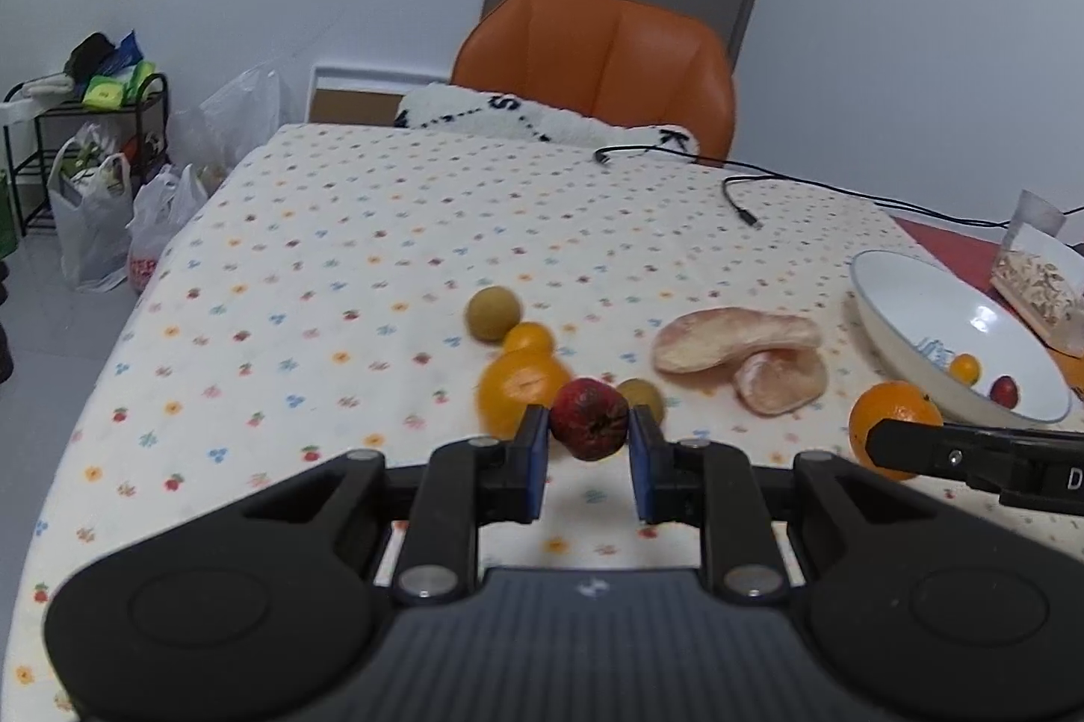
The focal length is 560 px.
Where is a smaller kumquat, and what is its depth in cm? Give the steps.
Pixel: (529, 340)
Edge pixels: (504, 336), (554, 338)
Apparent span = √((554 − 504)² + (338 − 336)²) = 50 px
True span ≈ 2.2 cm
Depth = focal length × true span / apparent span = 560 × 2.2 / 50 = 24.6 cm
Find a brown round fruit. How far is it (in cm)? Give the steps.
Pixel: (493, 313)
Edge pixels: (471, 335), (512, 292)
Apparent span = √((512 − 471)² + (335 − 292)²) = 59 px
True span ≈ 2.9 cm
Depth = focal length × true span / apparent span = 560 × 2.9 / 59 = 27.5 cm
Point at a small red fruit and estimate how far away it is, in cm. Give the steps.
Pixel: (589, 419)
Edge pixels: (563, 446), (616, 390)
Apparent span = √((616 − 563)² + (446 − 390)²) = 77 px
True span ≈ 2.2 cm
Depth = focal length × true span / apparent span = 560 × 2.2 / 77 = 16.0 cm
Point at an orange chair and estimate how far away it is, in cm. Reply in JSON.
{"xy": [598, 64], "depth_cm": 92.8}
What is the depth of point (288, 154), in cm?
39.9
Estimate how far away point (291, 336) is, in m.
0.235
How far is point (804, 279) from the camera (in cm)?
42.6
